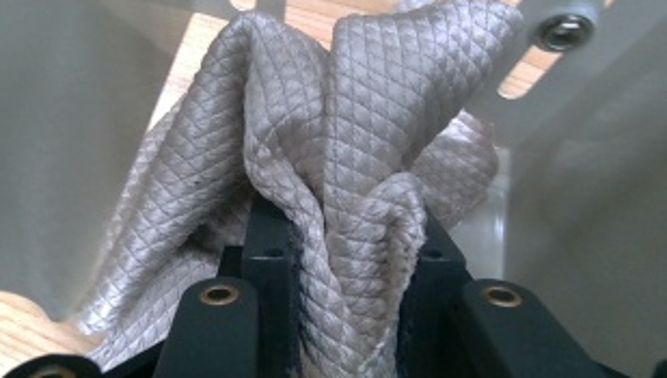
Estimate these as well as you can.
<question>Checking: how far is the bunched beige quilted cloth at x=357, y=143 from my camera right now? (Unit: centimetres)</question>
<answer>8.1 centimeters</answer>
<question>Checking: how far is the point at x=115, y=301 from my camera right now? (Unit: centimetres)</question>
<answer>8.6 centimeters</answer>
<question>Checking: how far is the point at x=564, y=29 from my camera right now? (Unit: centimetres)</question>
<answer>9.9 centimeters</answer>
